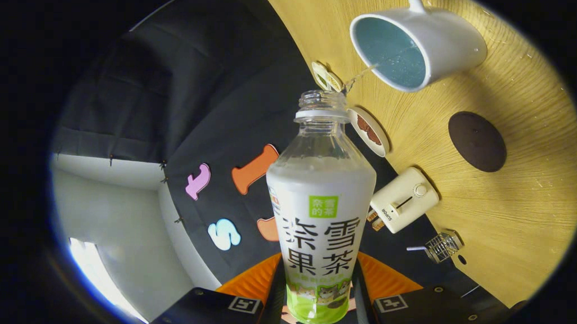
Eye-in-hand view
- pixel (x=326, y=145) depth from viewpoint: 87 mm
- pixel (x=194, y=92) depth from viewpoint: 1064 mm
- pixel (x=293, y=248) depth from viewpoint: 89 mm
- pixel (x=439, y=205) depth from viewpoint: 338 mm
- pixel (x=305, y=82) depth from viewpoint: 866 mm
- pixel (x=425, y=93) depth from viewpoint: 187 mm
